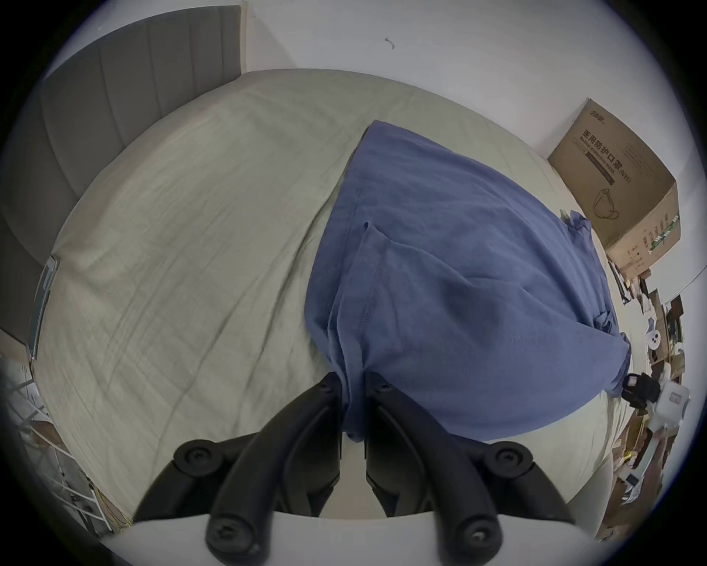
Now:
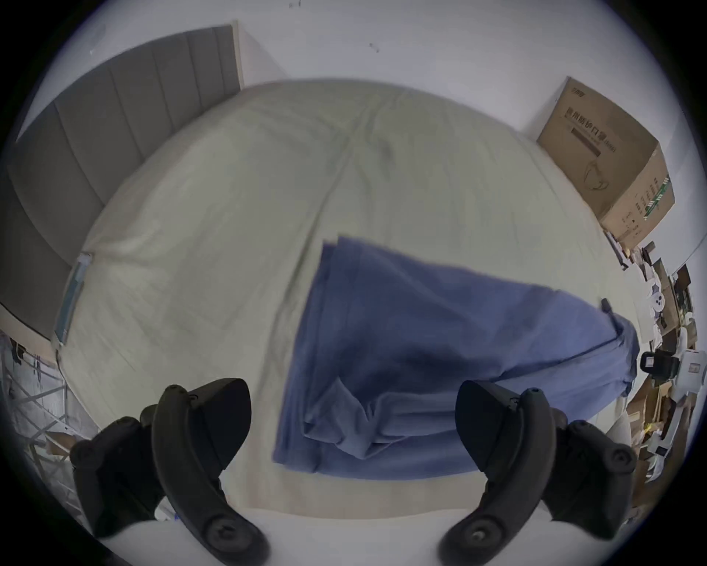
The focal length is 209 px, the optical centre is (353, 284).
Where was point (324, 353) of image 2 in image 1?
hidden
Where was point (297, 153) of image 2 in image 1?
[285, 151]
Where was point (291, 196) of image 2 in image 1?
[267, 210]
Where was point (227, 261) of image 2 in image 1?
[179, 301]
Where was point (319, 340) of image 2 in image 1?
hidden
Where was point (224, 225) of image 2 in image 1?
[181, 246]
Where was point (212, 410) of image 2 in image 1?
on the gripper
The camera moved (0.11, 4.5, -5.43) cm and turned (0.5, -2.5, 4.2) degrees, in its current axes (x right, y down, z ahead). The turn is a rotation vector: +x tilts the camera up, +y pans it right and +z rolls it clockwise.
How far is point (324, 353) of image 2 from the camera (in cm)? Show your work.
In image 1: hidden, so can't triangulate
Depth ≈ 15.3 cm
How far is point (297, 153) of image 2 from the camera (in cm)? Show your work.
In image 1: (285, 151)
Lens distortion: too large to triangulate
Depth ≈ 26.6 cm
